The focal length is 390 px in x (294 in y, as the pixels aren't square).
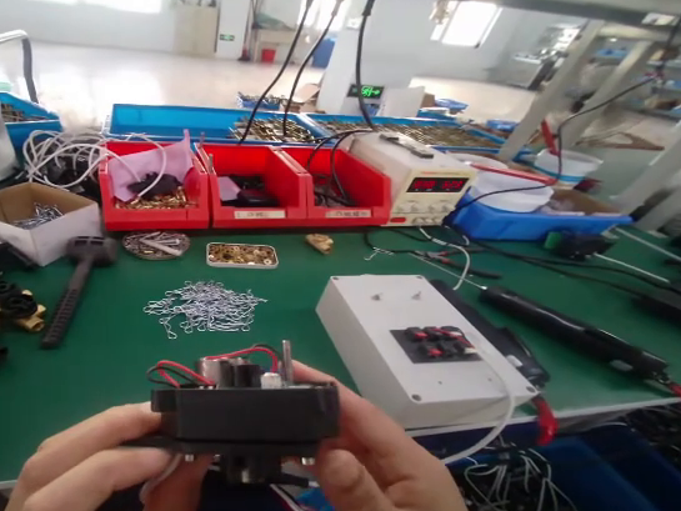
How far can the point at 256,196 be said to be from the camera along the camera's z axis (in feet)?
2.372

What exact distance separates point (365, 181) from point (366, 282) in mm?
365

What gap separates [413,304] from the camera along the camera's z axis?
46.0 centimetres

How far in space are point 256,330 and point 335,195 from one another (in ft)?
1.550

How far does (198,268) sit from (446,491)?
44.1cm

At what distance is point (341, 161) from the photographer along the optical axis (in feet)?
2.707

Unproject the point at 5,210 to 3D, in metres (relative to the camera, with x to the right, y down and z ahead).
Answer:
(-0.485, -0.093, 0.479)

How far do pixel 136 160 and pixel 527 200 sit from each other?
67.6cm

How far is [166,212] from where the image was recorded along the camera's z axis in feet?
1.847

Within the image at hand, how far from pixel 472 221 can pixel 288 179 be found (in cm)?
35.6

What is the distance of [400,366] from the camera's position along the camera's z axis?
36.9cm

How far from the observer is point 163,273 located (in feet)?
1.640

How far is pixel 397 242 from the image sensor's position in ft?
2.449

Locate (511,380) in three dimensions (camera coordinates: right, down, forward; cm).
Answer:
(13.9, 14.2, 38.4)

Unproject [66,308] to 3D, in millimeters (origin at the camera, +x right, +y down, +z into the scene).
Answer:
(-296, 77, 369)

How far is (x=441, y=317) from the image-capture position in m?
0.447

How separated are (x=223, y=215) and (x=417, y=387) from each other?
1.380 ft

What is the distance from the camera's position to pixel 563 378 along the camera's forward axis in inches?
21.19
